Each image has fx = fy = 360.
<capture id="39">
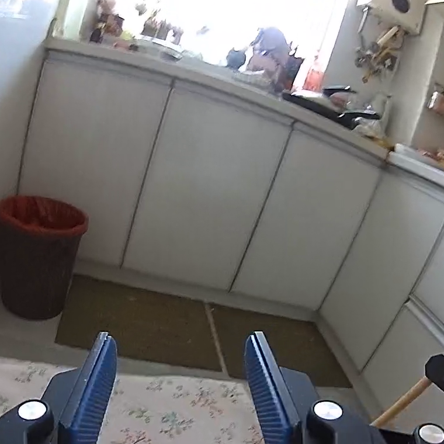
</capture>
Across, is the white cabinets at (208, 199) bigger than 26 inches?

No.

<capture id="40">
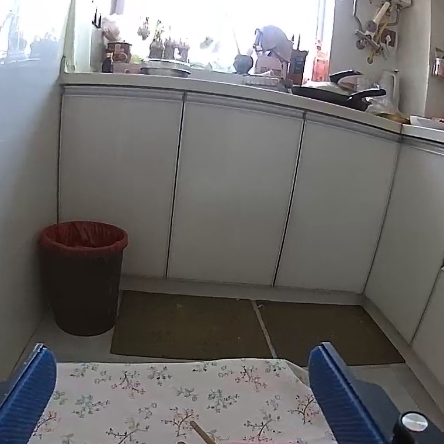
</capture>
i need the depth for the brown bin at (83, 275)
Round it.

Approximately 39 inches.

